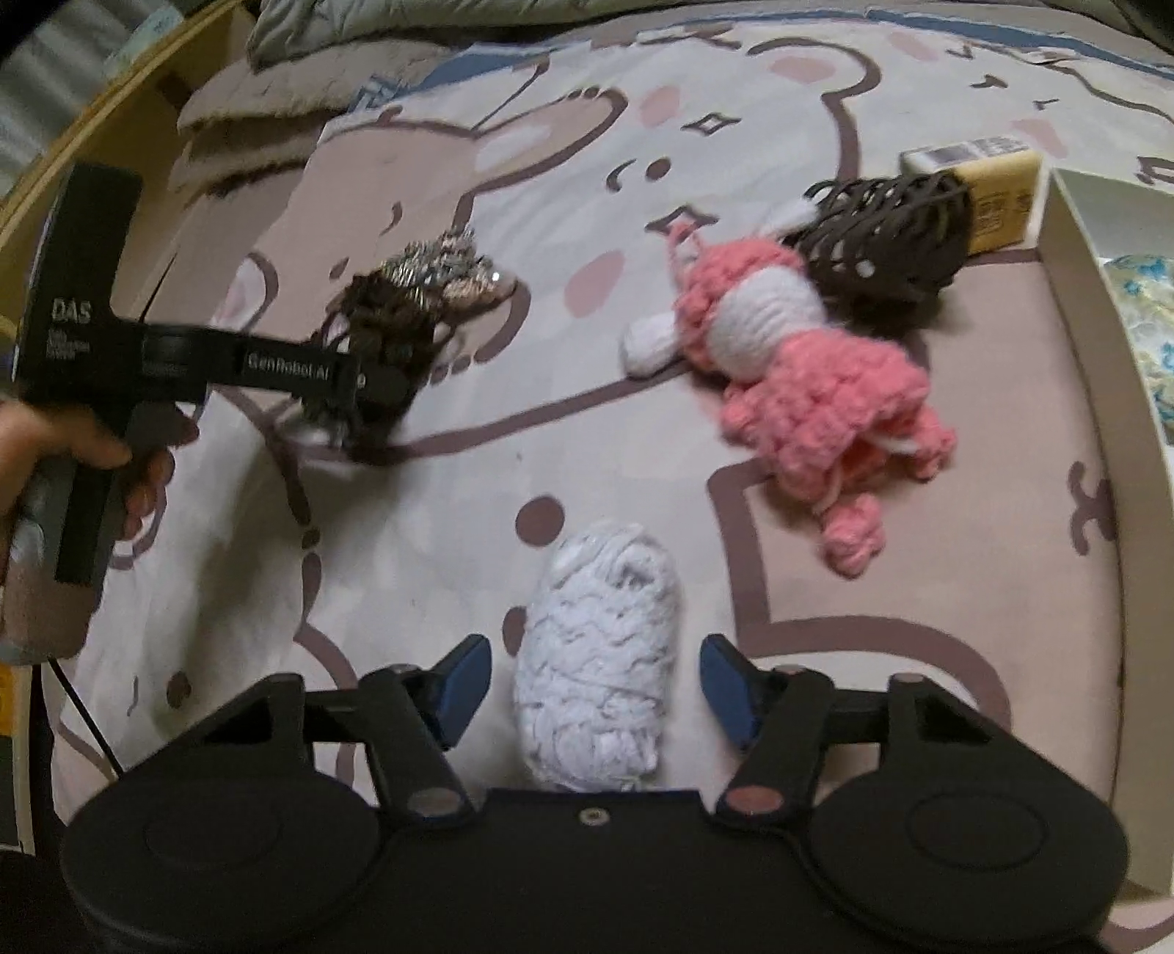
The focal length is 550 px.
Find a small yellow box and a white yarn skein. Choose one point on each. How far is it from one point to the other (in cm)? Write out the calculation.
Small yellow box: pixel (1000, 170), depth: about 14.8 cm
White yarn skein: pixel (596, 650), depth: about 13.2 cm
Difference in the image plane: about 24.3 cm
Depth difference = 14.8 - 13.2 = 1.6 cm
Total distance = sqrt(difference in the image plane^2 + depth difference^2) = sqrt(24.3^2 + 1.6^2) = 24.4 cm
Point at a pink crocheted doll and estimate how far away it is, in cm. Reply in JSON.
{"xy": [825, 402], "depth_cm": 13.7}
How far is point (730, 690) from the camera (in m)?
0.11
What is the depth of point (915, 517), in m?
0.16
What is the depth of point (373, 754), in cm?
6.4
